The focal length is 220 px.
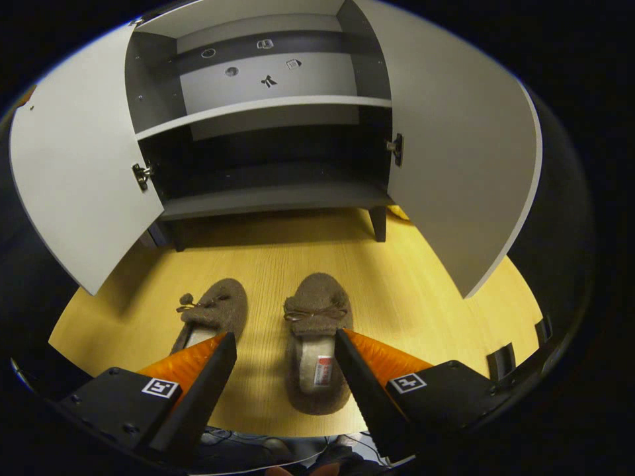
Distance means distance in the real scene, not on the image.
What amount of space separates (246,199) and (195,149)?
0.351 meters

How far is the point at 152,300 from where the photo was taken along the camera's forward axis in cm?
30.3

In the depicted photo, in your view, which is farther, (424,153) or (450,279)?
(450,279)

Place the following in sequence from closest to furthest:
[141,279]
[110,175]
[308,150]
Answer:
[110,175], [141,279], [308,150]

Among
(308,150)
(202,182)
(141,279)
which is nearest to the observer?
(141,279)

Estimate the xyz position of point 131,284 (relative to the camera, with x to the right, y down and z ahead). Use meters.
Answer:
(-0.413, 0.120, 0.328)

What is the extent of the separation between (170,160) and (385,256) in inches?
21.13

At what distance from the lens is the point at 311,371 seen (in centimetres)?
18.4

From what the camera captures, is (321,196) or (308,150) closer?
(321,196)

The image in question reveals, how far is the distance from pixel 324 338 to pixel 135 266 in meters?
0.489

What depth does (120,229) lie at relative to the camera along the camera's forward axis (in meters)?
0.220

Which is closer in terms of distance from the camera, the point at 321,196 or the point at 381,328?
the point at 381,328

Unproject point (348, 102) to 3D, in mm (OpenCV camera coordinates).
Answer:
(57, -223, 247)

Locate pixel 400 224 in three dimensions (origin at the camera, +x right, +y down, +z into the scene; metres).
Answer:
(0.214, -0.039, 0.512)

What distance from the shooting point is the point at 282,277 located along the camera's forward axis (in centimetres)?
37.3

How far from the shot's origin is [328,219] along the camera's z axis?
536 mm

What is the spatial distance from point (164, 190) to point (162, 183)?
0.065 ft

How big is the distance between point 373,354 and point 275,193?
35.3 centimetres

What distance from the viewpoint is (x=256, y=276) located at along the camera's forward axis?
1.229ft

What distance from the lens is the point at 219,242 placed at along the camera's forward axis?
457mm

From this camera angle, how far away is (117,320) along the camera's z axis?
24.3 cm

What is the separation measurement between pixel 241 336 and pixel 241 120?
0.597 m

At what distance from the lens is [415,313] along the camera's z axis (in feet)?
0.996
